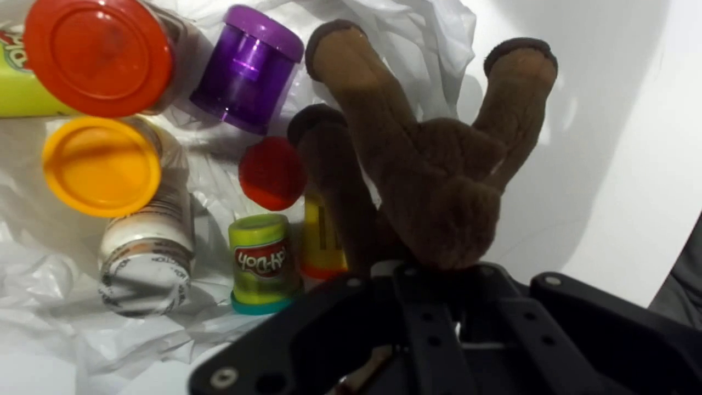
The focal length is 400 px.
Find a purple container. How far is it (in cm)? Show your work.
Pixel: (246, 77)
Edges: (212, 53), (289, 87)
Size in pixels = √((289 − 212)² + (87 − 53)²) = 84 px
True size ≈ 4.6 cm
Depth = focal length × true size ÷ size in pixels = 400 × 4.6 ÷ 84 = 21.9 cm
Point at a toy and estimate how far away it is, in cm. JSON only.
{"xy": [395, 142], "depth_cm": 13.1}
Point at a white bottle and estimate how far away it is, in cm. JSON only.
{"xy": [145, 275], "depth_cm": 19.2}
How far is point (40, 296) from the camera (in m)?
0.19
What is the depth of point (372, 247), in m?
0.15
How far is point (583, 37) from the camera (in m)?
0.31
